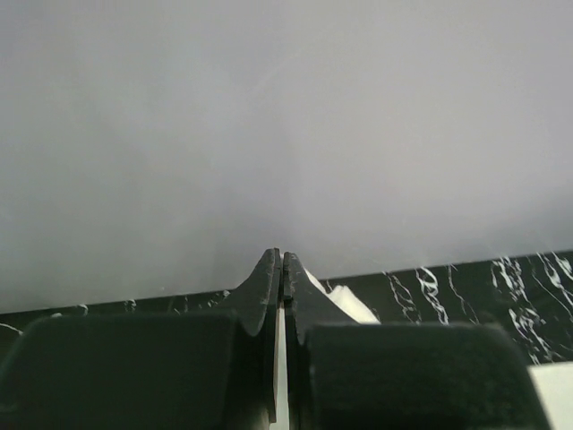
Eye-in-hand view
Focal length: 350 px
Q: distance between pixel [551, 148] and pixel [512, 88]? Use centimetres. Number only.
10
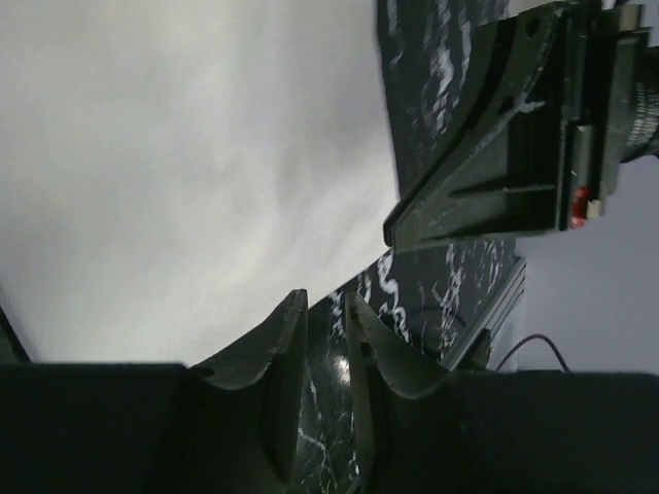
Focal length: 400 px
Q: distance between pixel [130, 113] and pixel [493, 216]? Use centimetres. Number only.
18
